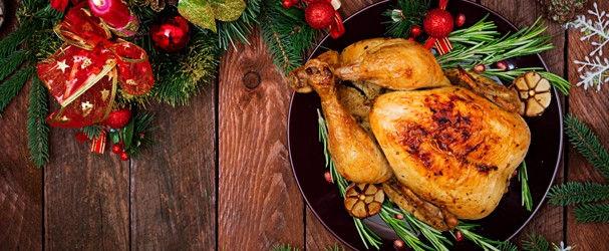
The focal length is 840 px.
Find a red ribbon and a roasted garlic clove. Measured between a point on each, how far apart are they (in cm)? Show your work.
Red ribbon: at (91, 70), depth: about 93.4 cm
Roasted garlic clove: at (533, 93), depth: about 95.3 cm
Offset in the image plane: about 49.7 cm
Depth offset = 95.3 - 93.4 = 1.9 cm
Total distance = sqrt(offset in the image plane^2 + depth offset^2) = sqrt(49.7^2 + 1.9^2) = 49.7 cm
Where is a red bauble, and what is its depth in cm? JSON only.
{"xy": [171, 33], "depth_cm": 93.7}
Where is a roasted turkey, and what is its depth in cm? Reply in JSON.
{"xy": [418, 129], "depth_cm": 88.3}
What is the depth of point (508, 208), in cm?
98.0
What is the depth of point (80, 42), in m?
0.921
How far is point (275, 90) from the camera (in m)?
1.040
